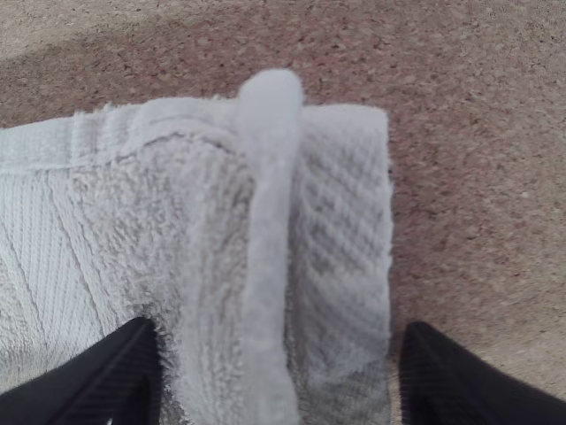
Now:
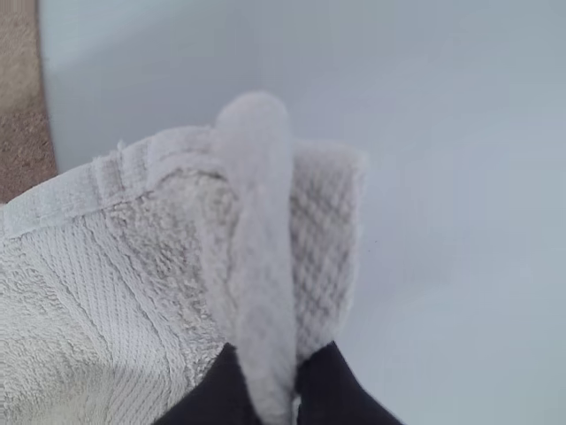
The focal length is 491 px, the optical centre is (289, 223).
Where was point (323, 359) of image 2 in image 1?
on the gripper
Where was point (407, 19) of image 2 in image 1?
out of view
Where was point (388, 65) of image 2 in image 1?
out of view
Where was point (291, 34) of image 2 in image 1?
out of view
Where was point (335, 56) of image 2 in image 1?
out of view
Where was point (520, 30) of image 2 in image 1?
out of view
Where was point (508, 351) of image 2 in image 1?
out of view
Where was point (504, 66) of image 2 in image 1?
out of view
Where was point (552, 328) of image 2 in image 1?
out of view
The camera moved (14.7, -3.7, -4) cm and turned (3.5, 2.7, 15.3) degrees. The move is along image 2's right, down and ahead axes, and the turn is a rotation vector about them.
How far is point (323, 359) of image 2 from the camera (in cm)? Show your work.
Same point in image 1: it moves with the camera, so can't triangulate
Estimated depth ≈ 7.3 cm
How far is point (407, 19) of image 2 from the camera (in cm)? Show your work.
Same point in image 1: out of view, so can't triangulate
Estimated depth ≈ 13.2 cm
